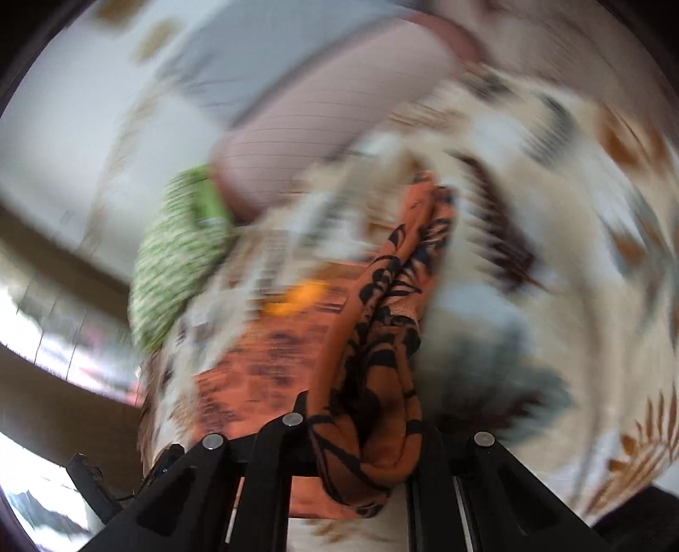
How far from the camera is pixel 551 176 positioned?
0.572ft

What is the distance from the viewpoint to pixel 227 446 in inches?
2.66

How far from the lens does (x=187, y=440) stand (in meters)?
0.354

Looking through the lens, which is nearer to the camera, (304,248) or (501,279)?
(501,279)

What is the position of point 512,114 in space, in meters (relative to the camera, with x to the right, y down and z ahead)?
(0.238, -0.261, 0.240)

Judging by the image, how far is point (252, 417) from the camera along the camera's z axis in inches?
10.10

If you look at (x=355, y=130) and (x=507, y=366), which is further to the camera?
(x=355, y=130)

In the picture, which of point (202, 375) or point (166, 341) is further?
point (166, 341)

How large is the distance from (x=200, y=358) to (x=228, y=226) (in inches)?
12.58

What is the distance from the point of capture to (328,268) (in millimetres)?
338

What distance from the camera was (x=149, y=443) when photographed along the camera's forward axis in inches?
18.77

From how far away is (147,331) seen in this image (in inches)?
24.40

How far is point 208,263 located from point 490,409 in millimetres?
643

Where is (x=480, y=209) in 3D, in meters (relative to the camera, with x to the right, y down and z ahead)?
(0.142, -0.093, 0.234)

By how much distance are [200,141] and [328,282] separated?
2.630ft

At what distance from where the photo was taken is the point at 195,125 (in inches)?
24.84

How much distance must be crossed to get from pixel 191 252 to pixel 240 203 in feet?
0.602

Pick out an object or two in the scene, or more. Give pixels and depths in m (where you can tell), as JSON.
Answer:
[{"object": "green pillow", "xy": [178, 263], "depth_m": 0.553}, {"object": "orange cloth", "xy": [382, 339]}, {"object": "bed", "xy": [551, 212], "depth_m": 0.167}]
